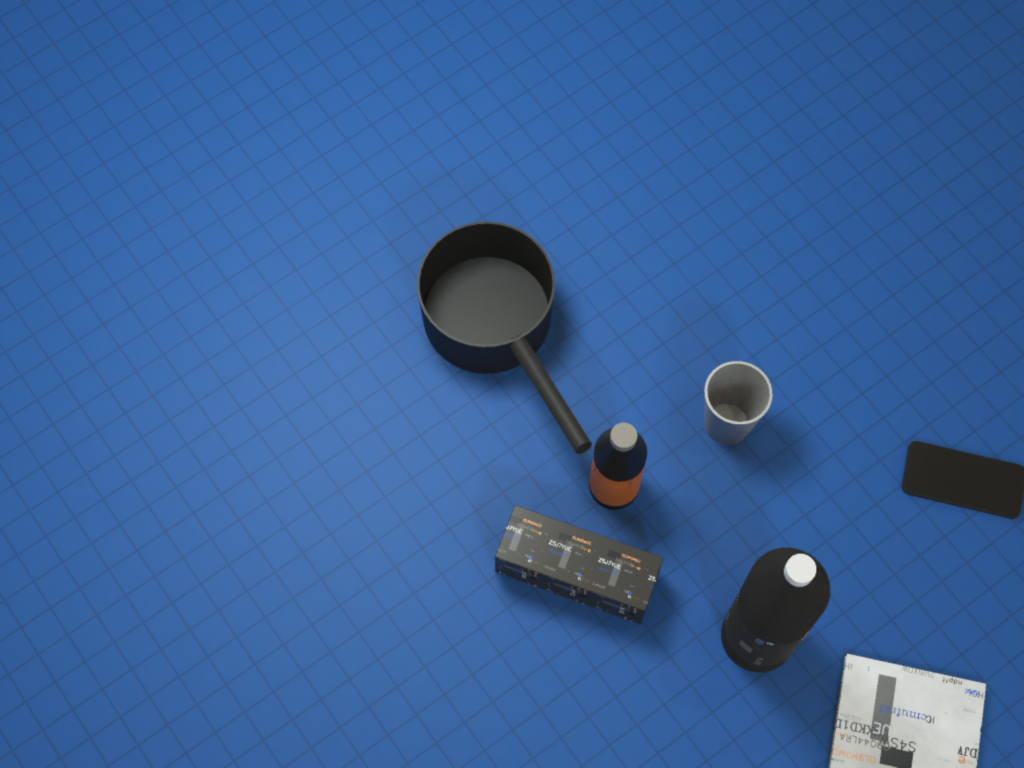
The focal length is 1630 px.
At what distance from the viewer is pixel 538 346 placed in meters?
2.063

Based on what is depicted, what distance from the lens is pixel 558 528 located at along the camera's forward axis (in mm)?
1915

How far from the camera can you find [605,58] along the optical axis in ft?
7.324

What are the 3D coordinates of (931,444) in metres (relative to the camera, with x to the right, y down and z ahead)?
(0.521, 0.075, 2.021)

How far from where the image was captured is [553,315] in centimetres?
209.2

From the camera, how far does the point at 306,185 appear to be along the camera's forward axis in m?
2.160

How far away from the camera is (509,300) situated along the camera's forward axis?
6.874 feet

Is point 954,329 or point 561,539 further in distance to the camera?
point 954,329

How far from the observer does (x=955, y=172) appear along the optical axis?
2.169 meters

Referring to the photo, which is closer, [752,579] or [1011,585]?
[752,579]

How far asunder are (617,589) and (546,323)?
1.154 ft

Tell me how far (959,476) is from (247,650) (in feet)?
2.924

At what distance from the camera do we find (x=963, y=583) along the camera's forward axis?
1.964 metres

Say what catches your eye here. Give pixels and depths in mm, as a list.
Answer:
- box (577, 564): 1899 mm
- pot (493, 307): 2092 mm

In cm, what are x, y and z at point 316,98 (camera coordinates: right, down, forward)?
(-26.5, -38.7, 220.9)

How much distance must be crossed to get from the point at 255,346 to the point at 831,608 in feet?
2.583

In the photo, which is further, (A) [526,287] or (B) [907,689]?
(A) [526,287]

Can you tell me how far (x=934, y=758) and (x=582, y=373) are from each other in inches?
24.61
